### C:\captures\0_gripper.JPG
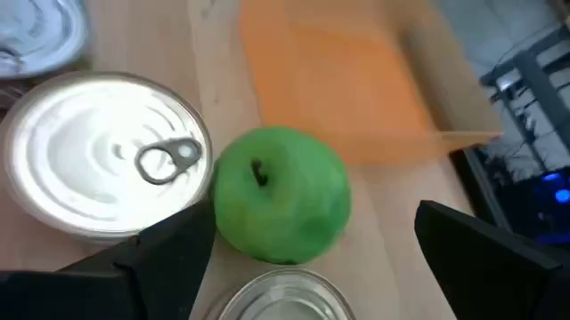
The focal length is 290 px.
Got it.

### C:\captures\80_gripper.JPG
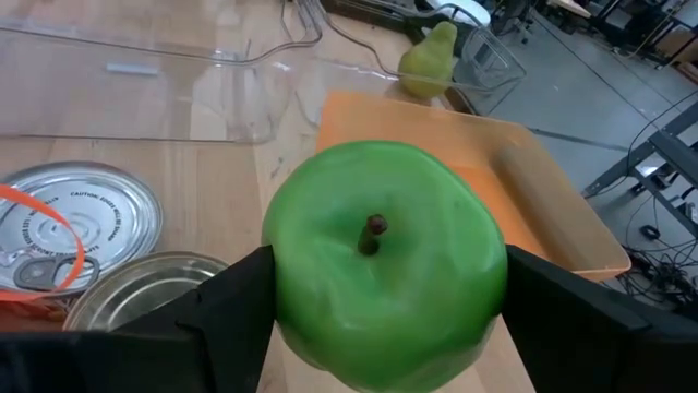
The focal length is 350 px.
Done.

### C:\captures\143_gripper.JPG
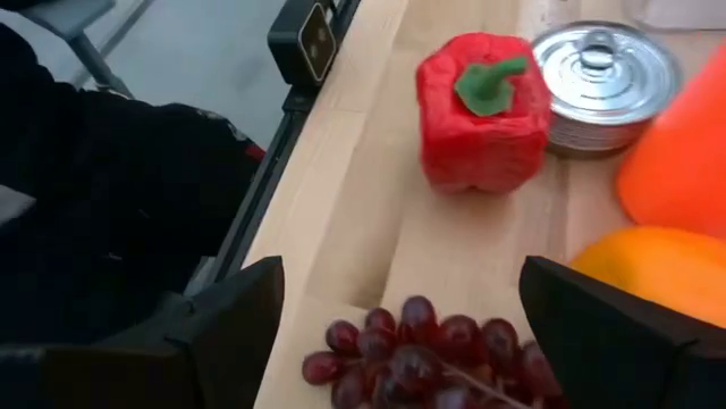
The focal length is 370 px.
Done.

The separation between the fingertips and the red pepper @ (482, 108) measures 88 mm.
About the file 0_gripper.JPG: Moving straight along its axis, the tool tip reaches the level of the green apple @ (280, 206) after 23 mm.
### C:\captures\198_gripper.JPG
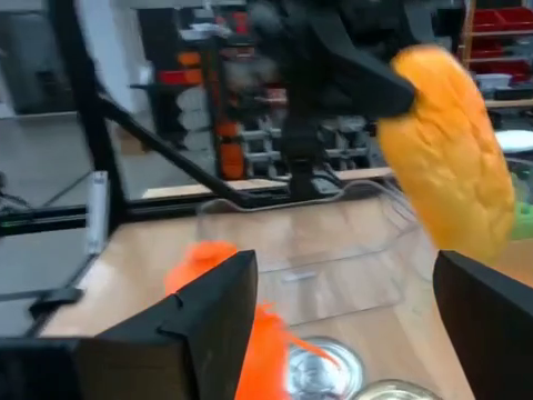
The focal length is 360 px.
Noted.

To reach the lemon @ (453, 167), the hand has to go right.
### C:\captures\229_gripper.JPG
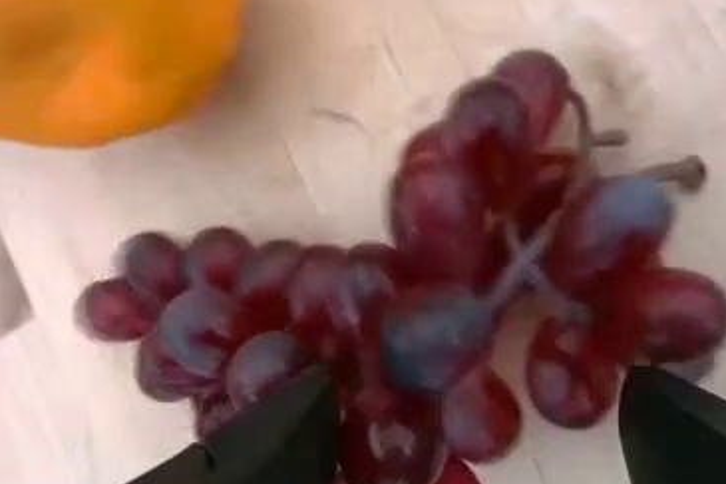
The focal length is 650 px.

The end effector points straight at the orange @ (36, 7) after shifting 76 mm to the left and 61 mm up.
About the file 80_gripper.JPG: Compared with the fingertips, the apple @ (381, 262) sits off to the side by 3 mm to the left.
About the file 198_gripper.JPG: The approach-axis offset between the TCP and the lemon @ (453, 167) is 72 mm.
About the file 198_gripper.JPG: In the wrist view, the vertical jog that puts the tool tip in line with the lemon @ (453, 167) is 11 mm up.
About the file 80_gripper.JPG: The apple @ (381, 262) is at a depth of 88 mm.
